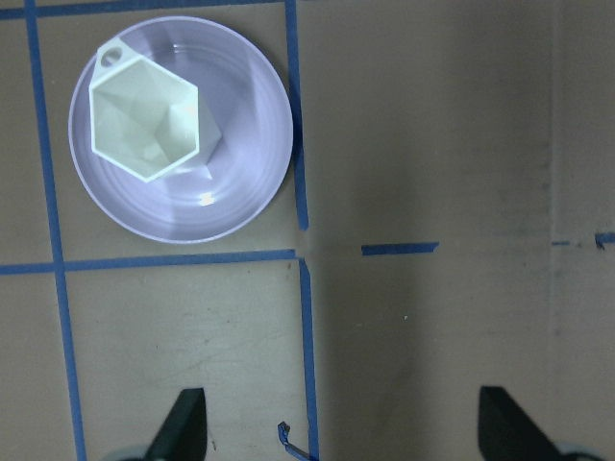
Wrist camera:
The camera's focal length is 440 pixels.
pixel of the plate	<241, 183>
